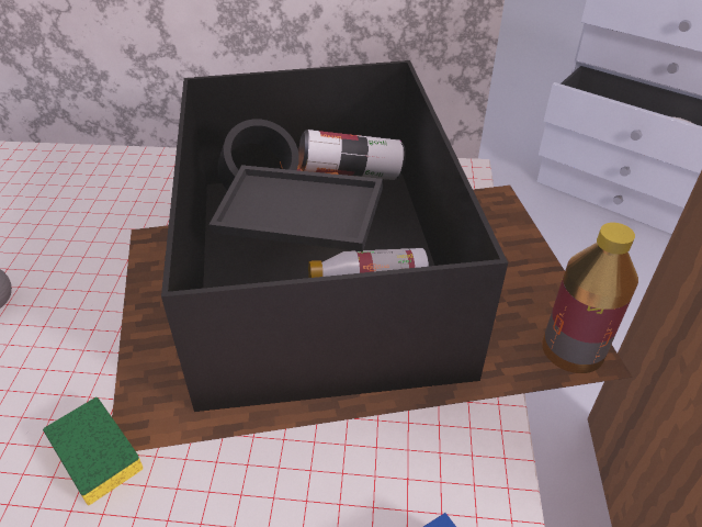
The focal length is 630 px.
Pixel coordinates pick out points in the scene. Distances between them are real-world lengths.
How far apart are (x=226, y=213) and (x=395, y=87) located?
0.318 meters

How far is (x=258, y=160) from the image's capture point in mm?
911

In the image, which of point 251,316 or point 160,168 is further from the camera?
point 160,168

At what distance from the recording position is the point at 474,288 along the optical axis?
574 millimetres

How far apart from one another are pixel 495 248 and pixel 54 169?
28.29 inches

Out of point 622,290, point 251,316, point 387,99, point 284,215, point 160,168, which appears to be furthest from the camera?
point 160,168

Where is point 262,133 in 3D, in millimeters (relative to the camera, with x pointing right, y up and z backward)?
(-112, 165, -795)

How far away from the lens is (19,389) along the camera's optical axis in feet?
2.166

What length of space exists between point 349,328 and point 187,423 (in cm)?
19.8

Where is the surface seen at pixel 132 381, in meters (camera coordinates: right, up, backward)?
(-0.235, -0.127, -0.668)

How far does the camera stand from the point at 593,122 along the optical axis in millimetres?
1768

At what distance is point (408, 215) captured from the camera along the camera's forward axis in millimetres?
872

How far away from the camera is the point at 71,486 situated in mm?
580

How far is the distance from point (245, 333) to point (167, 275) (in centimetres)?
8.8

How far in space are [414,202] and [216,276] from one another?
292 millimetres

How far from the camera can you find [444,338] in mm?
617

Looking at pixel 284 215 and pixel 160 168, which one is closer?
pixel 284 215

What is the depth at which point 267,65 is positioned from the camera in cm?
108.6

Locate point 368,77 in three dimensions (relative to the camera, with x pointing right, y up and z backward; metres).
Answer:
(0.023, 0.249, -0.849)

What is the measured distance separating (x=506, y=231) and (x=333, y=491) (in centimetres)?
43.2

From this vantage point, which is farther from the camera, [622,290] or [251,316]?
[622,290]

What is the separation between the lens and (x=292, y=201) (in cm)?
70.7

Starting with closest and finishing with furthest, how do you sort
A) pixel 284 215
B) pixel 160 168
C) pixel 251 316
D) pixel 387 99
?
1. pixel 251 316
2. pixel 284 215
3. pixel 387 99
4. pixel 160 168
